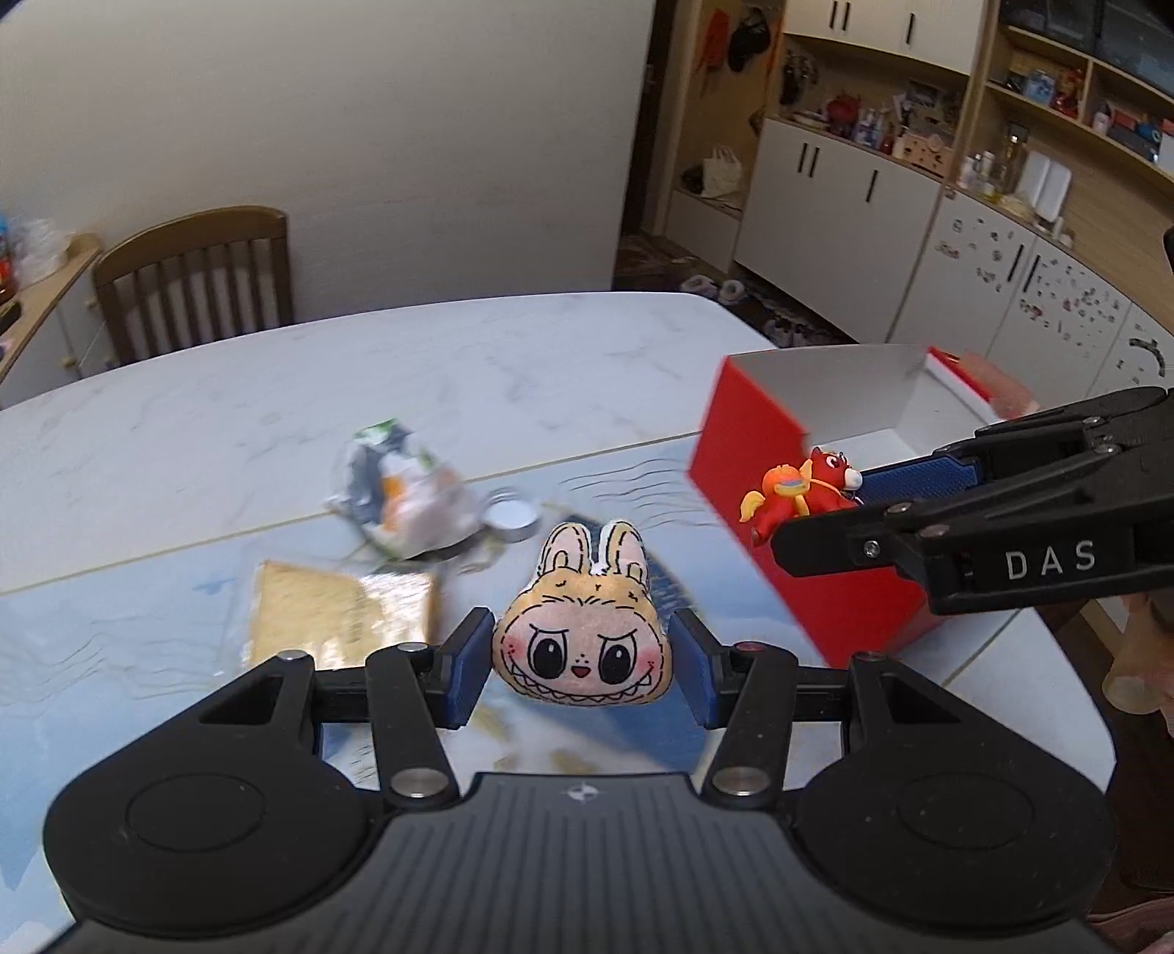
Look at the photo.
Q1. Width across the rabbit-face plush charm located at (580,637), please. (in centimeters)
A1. approx. 4.1 cm

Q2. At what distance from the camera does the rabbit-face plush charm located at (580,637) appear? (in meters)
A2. approx. 0.140 m

